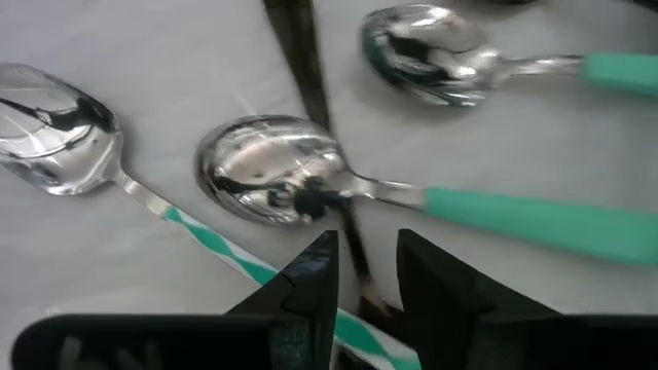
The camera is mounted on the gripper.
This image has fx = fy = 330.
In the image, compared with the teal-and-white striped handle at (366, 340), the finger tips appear higher.
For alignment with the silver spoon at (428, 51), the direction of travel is right.
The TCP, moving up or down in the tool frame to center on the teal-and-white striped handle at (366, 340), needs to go 3.0 cm down.
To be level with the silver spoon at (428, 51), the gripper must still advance 2.7 cm.
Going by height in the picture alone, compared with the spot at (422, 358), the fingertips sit higher.
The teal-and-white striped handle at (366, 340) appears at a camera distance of 11.0 cm.
